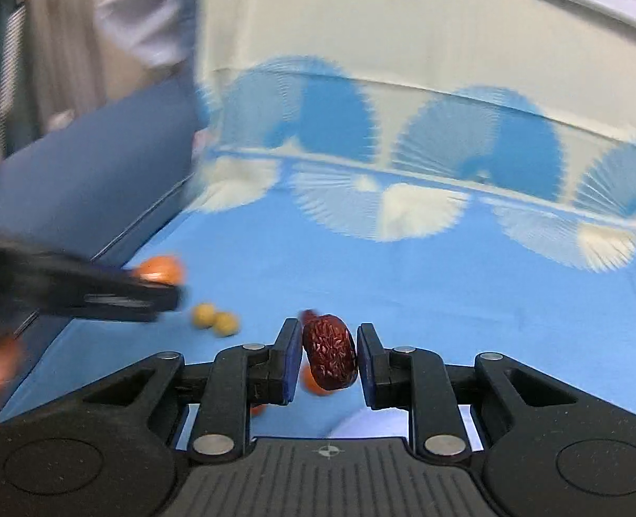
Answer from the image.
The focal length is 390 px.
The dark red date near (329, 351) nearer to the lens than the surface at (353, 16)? yep
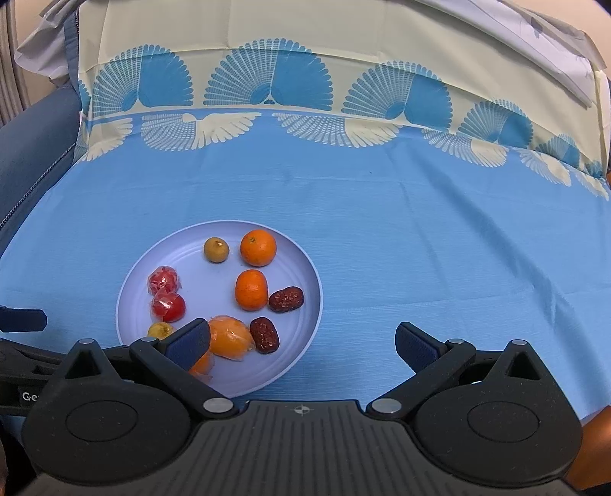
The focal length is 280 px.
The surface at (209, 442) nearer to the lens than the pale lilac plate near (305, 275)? yep
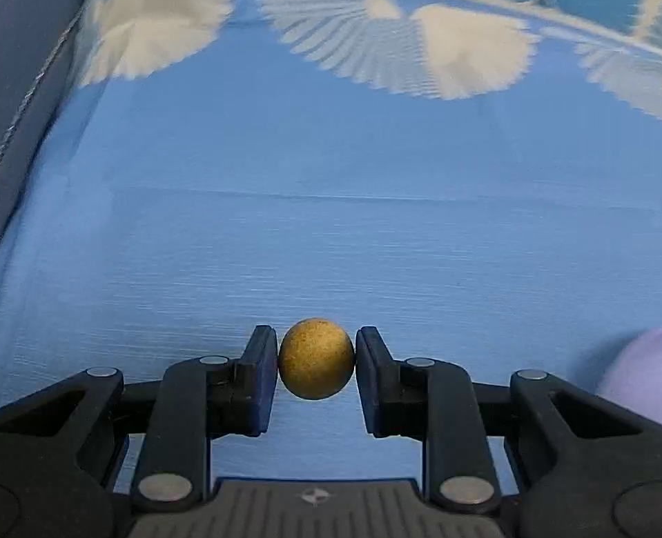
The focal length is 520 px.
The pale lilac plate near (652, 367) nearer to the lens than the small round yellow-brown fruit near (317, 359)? nope
